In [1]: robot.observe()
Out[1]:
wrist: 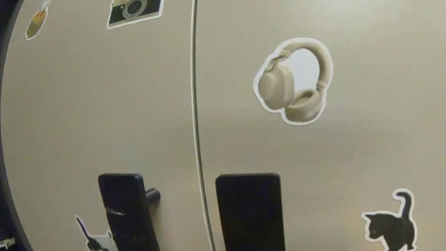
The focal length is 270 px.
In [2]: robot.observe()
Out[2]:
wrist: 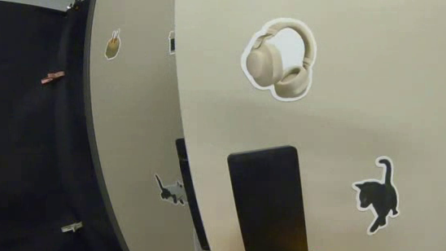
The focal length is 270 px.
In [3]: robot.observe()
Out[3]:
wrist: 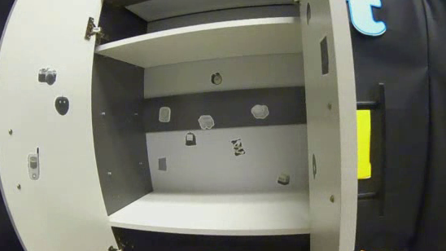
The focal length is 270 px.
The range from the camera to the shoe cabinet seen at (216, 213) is 61.4 cm.
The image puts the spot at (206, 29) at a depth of 54.4 cm.
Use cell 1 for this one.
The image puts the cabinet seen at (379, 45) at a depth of 13.0 cm.
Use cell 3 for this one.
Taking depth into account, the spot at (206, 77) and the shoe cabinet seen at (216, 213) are 45.9 cm apart.
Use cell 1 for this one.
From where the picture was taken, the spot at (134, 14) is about 17.6 cm away.
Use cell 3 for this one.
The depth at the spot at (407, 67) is 74.3 cm.
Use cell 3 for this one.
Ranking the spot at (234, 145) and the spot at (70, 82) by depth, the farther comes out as the spot at (234, 145).
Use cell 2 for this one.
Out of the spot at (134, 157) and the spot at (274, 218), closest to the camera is the spot at (274, 218).
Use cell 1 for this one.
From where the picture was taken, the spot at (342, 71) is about 13.6 cm away.
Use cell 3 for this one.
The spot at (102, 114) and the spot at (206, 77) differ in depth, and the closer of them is the spot at (102, 114).
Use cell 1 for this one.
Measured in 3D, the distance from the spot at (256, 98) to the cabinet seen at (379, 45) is 8.4 cm.
